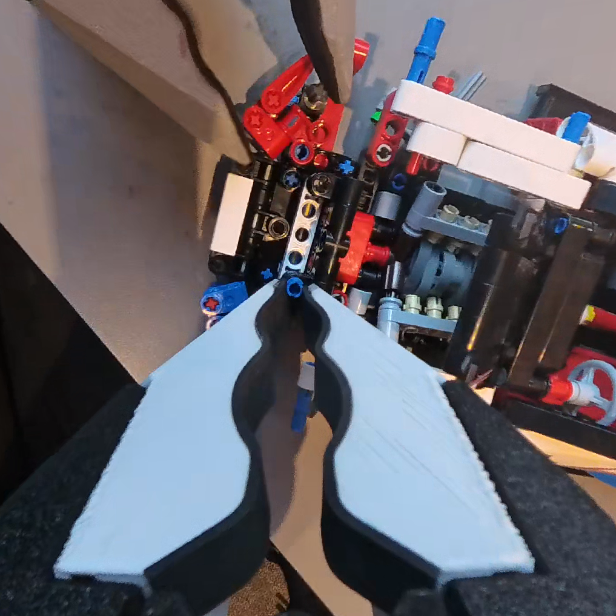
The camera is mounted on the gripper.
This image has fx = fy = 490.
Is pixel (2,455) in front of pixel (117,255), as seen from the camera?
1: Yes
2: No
2: No
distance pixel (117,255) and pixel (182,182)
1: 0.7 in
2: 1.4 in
2: 1.4 in
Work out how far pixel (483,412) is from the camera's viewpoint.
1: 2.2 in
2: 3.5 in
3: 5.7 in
2: 3.5 in
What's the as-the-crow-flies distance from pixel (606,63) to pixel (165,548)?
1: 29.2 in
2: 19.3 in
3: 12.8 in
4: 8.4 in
4: 8.4 in
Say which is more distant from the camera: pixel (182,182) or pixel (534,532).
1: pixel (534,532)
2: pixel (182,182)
2: pixel (182,182)
